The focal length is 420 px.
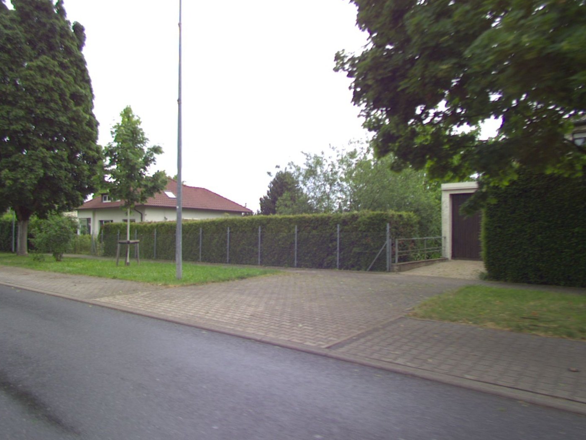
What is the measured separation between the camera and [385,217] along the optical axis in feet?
44.7

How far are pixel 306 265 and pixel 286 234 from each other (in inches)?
58.5

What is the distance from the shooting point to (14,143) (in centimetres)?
2100

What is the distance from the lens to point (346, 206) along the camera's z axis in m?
19.6

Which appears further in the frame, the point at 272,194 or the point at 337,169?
the point at 272,194

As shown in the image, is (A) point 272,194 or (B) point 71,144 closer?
(B) point 71,144

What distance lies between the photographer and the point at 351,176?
19144mm

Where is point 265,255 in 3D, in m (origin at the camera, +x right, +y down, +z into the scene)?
(-1.13, 1.38, 16.76)

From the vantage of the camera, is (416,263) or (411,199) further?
(411,199)

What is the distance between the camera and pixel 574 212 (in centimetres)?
1013

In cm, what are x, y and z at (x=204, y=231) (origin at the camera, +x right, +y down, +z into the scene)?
(-412, 53, 1909)

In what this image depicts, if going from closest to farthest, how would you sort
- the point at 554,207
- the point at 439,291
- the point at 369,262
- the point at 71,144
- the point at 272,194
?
the point at 439,291
the point at 554,207
the point at 369,262
the point at 71,144
the point at 272,194

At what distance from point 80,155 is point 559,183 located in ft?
72.0

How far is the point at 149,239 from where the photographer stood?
21.9m

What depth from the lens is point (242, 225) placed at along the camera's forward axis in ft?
57.9

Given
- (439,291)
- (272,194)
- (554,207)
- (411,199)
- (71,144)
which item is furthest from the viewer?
(272,194)

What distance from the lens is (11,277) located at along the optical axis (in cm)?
1232

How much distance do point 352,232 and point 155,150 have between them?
7.76 meters

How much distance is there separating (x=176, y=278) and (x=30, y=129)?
1385cm

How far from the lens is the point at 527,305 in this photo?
7234 mm

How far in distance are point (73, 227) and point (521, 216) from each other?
17738mm

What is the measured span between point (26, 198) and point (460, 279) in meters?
20.7

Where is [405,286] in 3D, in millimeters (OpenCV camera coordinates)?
(2657, 1535, 10173)
